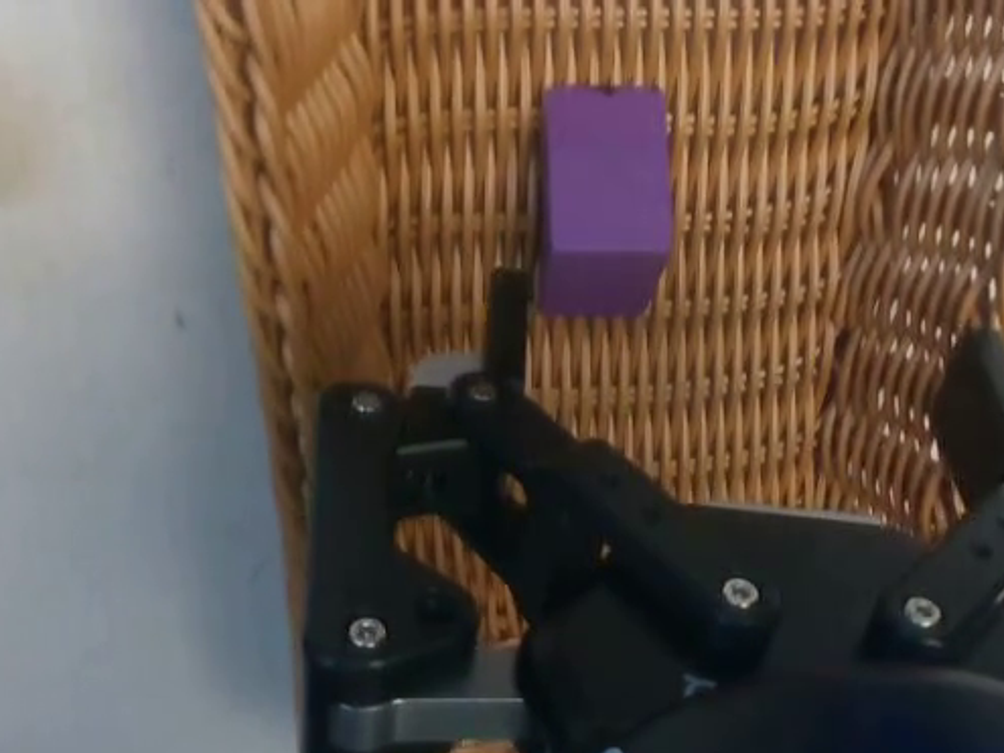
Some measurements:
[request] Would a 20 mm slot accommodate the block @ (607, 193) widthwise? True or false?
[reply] false
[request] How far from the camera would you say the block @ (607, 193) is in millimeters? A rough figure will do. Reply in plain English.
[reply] Depth: 293 mm.
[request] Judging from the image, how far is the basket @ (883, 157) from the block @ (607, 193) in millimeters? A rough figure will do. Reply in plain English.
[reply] That's roughly 82 mm.
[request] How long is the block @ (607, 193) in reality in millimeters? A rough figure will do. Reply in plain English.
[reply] That's around 57 mm.
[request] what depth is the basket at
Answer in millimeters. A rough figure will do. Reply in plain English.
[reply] Close to 325 mm.
